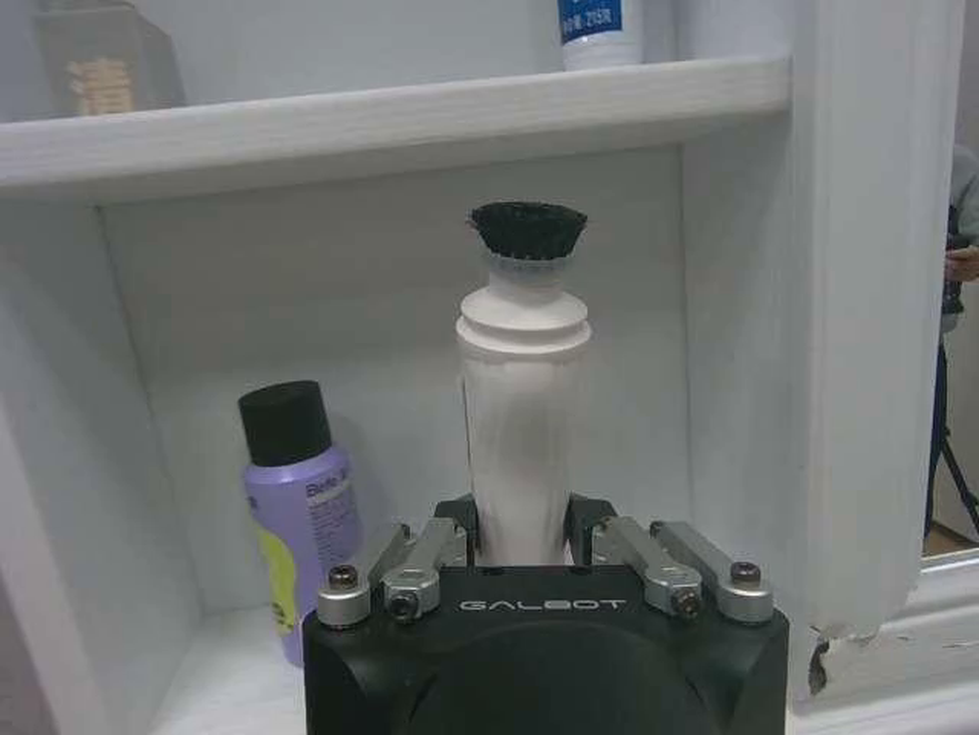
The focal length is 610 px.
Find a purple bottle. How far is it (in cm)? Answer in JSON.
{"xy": [297, 475], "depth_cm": 24.5}
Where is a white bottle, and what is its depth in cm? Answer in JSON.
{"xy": [603, 34], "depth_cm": 25.2}
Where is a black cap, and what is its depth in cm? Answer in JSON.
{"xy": [283, 417], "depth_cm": 24.4}
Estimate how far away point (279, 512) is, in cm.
24.5
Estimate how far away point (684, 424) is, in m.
0.325
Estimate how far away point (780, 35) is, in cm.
19.4
